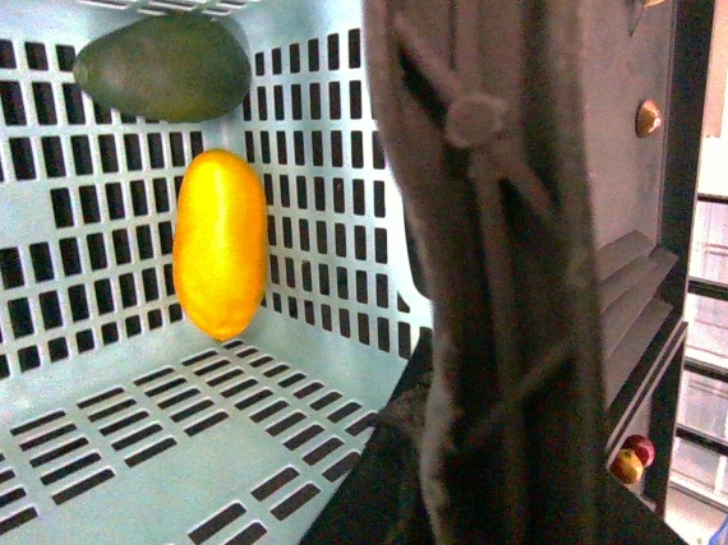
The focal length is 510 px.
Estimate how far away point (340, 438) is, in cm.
27.3
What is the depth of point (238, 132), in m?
0.33
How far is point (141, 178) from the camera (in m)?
0.30
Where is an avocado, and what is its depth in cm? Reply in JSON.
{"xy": [167, 67], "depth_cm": 27.2}
